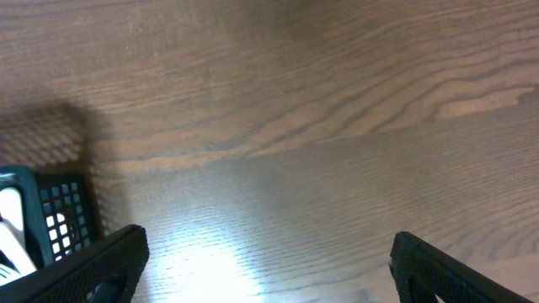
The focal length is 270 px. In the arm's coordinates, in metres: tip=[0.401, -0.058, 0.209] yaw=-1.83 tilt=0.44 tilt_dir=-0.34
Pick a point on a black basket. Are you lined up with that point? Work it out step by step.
Black basket: pixel (61, 232)
Going straight down, the gripper lands at: (260, 181)
Error right in the picture ~ -0.184 m
Error up in the picture ~ -0.043 m
Picture right, in the arm's axes = (cos(yaw), sin(yaw)) = (cos(-1.83), sin(-1.83)) = (-0.256, -0.967)
Picture up, in the arm's axes = (-sin(yaw), cos(yaw)) = (0.967, -0.256)
Move = error right * picture right + error up * picture up = -0.184 * (-0.256, -0.967) + (-0.043) * (0.967, -0.256) = (0.006, 0.189) m
New position = tip + move = (0.401, -0.058) + (0.006, 0.189) = (0.407, 0.131) m
Distance to move = sqrt(0.006**2 + 0.189**2) = 0.189 m
Lined up (within 0.02 m)? 0.189 >= 0.02, so no
